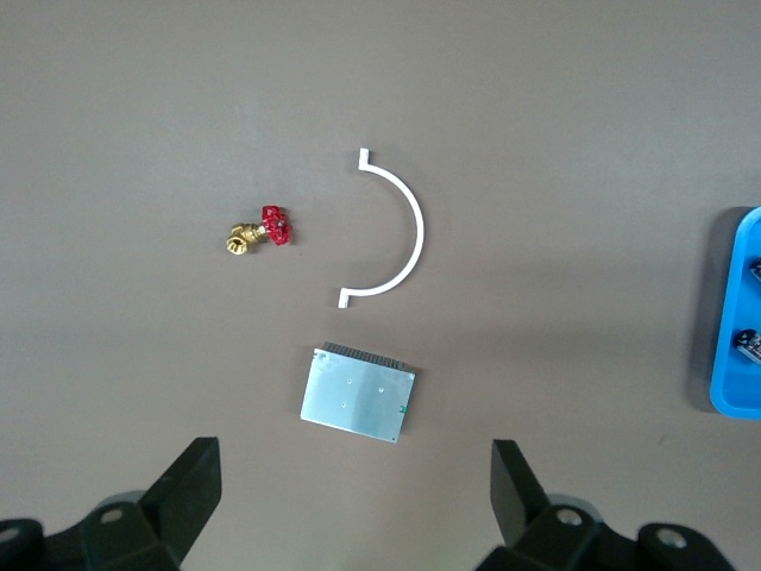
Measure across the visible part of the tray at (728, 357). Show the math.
Actual size ≈ 23.1 cm
Edge pixels: (734, 231), (734, 418)
Size in pixels = 418 − 231 = 187 px
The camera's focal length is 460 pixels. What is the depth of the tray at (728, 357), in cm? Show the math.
Depth = focal length × actual size / size in pixels = 460 × 23.1 / 187 = 56.8 cm
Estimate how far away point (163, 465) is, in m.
0.66
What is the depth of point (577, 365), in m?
0.60
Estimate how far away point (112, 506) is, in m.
0.11
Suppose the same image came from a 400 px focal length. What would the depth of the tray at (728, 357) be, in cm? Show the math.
Depth = focal length × actual size / size in pixels = 400 × 23.1 / 187 = 49.4 cm
